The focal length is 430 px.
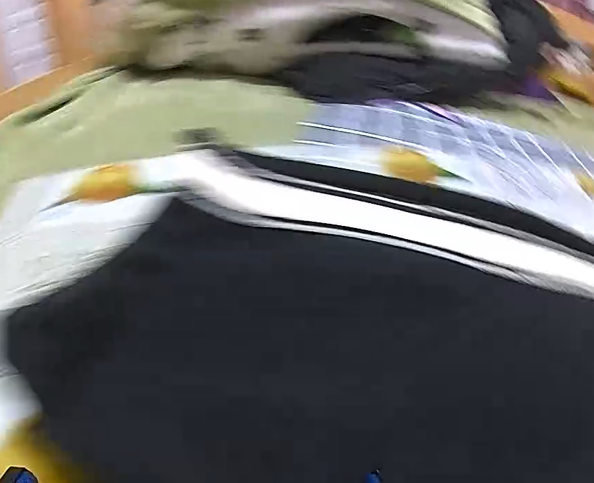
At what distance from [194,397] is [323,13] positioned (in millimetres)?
561

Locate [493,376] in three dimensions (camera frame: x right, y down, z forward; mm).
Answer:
(87, 51, 164)

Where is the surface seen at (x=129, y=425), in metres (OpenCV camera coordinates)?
(-0.058, 0.063, 0.130)

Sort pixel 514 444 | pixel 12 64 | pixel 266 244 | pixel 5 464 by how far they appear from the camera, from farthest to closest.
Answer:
pixel 12 64 → pixel 266 244 → pixel 514 444 → pixel 5 464

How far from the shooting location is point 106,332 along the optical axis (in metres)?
0.165

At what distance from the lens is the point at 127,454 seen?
121 millimetres

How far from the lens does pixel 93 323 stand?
0.169 meters

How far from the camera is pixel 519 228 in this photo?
255mm

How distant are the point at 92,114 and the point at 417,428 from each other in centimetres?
51.0

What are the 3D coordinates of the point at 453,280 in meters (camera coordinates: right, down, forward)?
(0.082, 0.016, 0.214)

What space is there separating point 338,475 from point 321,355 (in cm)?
5.1

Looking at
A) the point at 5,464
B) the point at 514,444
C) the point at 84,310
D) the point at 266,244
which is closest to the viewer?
the point at 5,464

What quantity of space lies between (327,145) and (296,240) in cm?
18.4

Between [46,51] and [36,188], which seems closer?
[36,188]

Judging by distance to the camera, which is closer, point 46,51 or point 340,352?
point 340,352

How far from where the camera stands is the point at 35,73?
1.679ft

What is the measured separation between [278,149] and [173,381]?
0.264m

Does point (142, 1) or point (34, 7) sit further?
point (142, 1)

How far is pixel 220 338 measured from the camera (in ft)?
0.548

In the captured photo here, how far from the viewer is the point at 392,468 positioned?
0.414 feet

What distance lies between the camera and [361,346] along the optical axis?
0.560 feet

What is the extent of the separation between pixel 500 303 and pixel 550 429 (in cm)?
7.5

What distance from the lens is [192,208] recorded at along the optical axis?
0.777 feet
